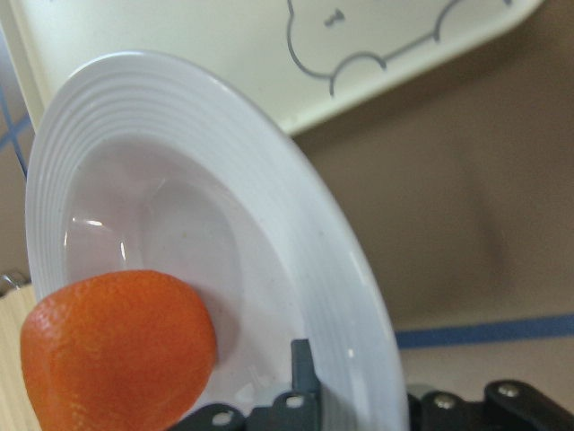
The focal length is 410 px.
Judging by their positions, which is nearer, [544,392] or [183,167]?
[183,167]

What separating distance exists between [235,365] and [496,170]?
5.75 inches

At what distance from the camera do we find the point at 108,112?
0.155m

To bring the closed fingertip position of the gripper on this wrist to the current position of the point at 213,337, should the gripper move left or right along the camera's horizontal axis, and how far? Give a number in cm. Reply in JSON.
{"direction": "left", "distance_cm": 4.7}

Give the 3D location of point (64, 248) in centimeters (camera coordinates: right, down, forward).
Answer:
(-11.2, 1.8, 20.4)

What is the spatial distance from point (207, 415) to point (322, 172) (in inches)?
5.81

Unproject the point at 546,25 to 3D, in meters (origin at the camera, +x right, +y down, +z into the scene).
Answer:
(0.100, -0.074, 0.162)

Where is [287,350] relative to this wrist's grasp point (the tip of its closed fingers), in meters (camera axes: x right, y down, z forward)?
(-0.013, -0.005, 0.006)

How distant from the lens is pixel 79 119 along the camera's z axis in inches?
6.49

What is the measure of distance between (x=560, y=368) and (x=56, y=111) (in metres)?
0.243

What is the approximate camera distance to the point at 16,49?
0.359 meters

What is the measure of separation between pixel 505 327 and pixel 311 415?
13.1 centimetres

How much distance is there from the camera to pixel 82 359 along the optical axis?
0.148 meters

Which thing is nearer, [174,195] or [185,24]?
[174,195]

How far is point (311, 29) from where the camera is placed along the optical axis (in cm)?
21.4

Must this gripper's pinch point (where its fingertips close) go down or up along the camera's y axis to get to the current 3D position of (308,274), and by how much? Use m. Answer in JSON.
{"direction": "up", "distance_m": 0.043}

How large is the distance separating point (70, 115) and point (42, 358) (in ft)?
0.307

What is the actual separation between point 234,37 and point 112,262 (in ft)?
0.469

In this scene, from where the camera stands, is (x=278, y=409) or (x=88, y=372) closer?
(x=278, y=409)

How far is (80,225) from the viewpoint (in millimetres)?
202

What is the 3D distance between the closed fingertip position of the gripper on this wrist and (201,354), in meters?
0.055

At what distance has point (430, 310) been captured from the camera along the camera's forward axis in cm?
20.9

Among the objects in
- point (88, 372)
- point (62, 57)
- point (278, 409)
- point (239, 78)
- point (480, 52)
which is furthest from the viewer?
point (62, 57)

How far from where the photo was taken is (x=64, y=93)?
0.535 ft

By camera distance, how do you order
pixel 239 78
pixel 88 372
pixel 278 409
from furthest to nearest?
pixel 239 78 → pixel 88 372 → pixel 278 409

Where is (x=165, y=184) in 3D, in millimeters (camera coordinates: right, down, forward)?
(-54, -12, 178)

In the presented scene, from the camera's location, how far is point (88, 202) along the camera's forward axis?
7.66 inches
